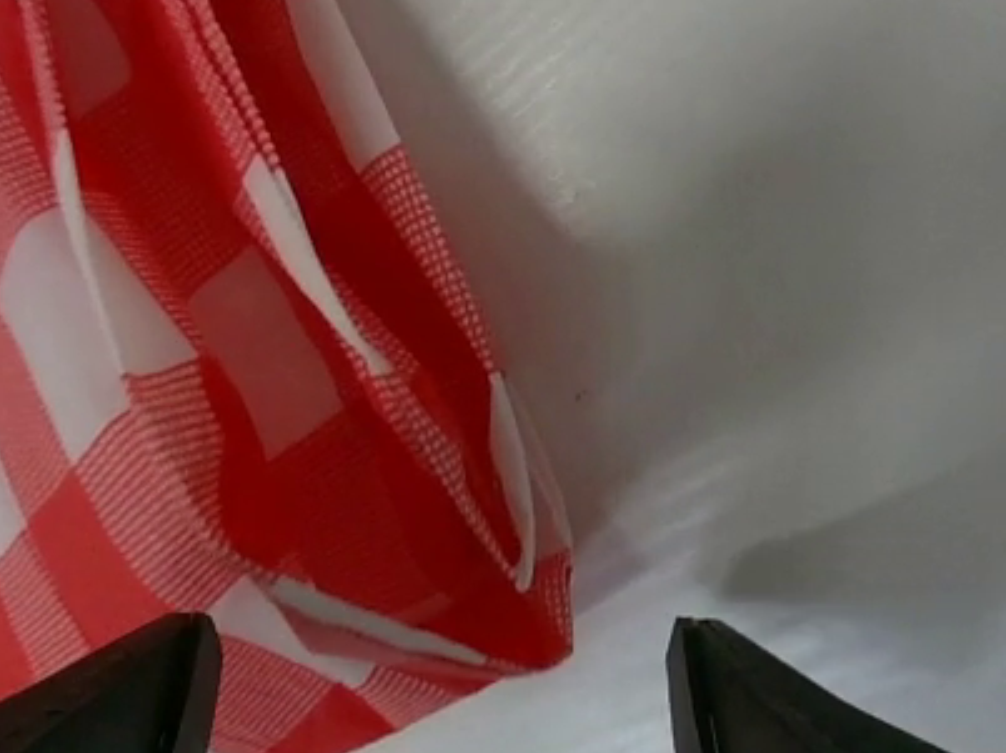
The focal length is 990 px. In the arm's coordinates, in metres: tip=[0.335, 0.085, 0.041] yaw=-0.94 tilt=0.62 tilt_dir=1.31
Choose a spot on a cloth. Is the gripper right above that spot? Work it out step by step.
Cloth: at (91, 128)
Spot straight below the gripper: (439, 641)
Error right in the image: about -0.054 m
Error up in the image: about 0.072 m
Image right, in the arm's axes = (cos(yaw), sin(yaw)) = (cos(-0.94), sin(-0.94)) = (0.590, -0.808)
Image up, in the arm's axes = (-sin(yaw), cos(yaw)) = (0.808, 0.590)
Move = error right * image right + error up * image up = -0.054 * (0.590, -0.808) + 0.072 * (0.808, 0.590) = (0.026, 0.086) m
Target = tip + move = (0.335, 0.085) + (0.026, 0.086) = (0.361, 0.171) m
Distance to move = sqrt(0.026^2 + 0.086^2) = 0.090 m
Lined up (within 0.02 m)? 0.090 >= 0.02, so no
